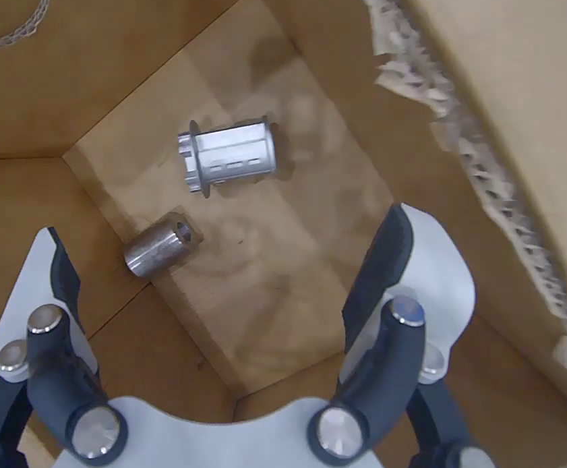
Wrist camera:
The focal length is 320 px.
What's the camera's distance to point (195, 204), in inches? 10.6 in
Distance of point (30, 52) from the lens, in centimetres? 13.3 cm
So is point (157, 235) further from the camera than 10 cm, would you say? yes
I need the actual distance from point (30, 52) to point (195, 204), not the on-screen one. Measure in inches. 6.3 in
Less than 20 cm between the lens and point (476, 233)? yes
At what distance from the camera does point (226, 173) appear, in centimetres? 21.9 cm
